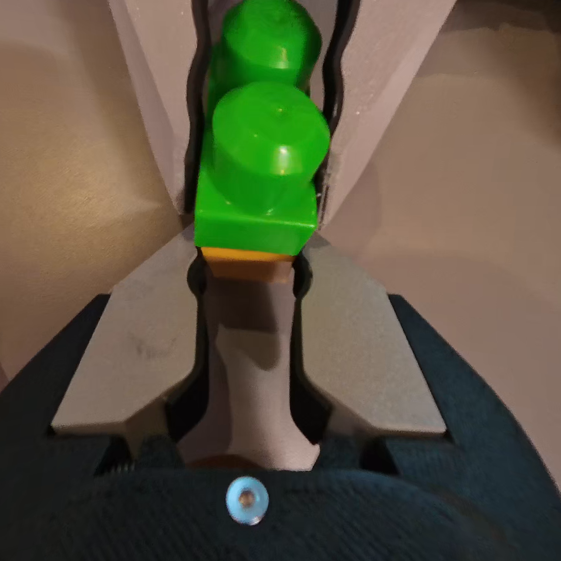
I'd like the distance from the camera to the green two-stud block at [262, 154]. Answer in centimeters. Approximately 7.5 cm.
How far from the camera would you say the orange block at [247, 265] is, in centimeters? Approximately 12.1 cm.
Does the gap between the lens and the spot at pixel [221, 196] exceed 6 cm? Yes.
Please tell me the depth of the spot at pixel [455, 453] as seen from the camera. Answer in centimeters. Approximately 6.4 cm.
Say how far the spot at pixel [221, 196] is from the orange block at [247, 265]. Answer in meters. Approximately 0.036 m.
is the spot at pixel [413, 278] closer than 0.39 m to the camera Yes.
